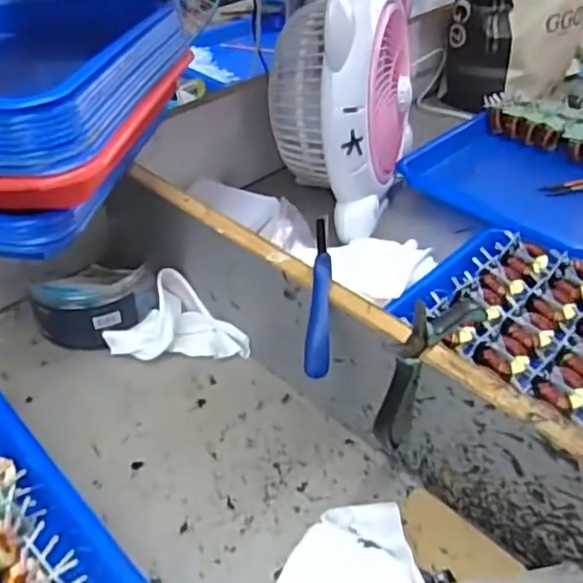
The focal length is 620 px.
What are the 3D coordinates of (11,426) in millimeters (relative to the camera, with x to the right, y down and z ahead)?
(-211, 101, 469)

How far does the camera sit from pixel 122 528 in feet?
1.431

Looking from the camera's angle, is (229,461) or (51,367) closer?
(229,461)

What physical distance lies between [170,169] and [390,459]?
37.1cm

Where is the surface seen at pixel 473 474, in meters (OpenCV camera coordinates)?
(0.116, 0.116, 0.411)

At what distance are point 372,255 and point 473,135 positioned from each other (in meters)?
0.311

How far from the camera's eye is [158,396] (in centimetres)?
51.9

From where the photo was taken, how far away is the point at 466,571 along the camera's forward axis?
16.31 inches

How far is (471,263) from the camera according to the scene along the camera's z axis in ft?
1.981

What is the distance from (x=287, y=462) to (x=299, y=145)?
0.324m

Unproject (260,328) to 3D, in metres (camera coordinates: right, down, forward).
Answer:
(-0.027, 0.031, 0.533)

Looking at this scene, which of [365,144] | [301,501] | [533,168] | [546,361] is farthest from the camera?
[533,168]

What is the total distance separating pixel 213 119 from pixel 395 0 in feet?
0.754

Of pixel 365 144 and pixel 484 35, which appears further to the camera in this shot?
pixel 484 35

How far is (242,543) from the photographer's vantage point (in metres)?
0.429

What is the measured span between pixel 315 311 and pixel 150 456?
180mm

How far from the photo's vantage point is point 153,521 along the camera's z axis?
44.0 centimetres

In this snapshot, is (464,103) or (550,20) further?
(464,103)

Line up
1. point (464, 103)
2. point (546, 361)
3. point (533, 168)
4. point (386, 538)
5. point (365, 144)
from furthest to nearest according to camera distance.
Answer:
point (464, 103)
point (533, 168)
point (365, 144)
point (546, 361)
point (386, 538)

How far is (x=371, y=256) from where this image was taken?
636 millimetres

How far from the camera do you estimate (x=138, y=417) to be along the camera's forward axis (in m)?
0.505

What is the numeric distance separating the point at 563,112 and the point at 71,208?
0.673 m

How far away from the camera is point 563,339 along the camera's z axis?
53.4 centimetres
